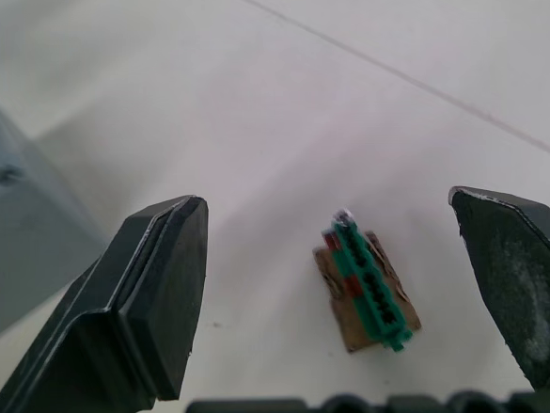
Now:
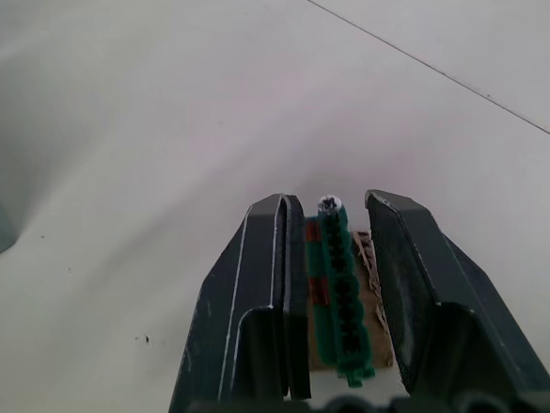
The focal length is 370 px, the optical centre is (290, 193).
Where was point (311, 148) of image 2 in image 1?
[338, 169]
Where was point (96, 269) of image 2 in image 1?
hidden
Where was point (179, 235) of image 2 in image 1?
[233, 244]
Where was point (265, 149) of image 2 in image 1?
[300, 171]
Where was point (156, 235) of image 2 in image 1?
[215, 245]
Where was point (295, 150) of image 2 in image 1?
[325, 172]
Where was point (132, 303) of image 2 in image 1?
hidden
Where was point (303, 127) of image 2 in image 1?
[331, 151]
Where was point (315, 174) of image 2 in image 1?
[342, 191]
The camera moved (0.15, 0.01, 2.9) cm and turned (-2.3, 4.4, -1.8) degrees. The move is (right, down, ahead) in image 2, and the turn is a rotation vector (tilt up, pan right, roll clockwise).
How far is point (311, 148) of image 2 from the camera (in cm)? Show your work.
Match in image 1: (338, 169)
Lens distortion: small
With the camera's turn undone = (338, 169) rotated by (2.3, -4.4, 1.8) degrees = (310, 155)
Shift in y = 155 - 148 = 7 px, too small to triangulate
Depth by eye ≈ 15.0 cm
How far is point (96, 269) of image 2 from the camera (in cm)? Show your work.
Match in image 1: hidden, so can't triangulate
Depth by eye ≈ 12.4 cm
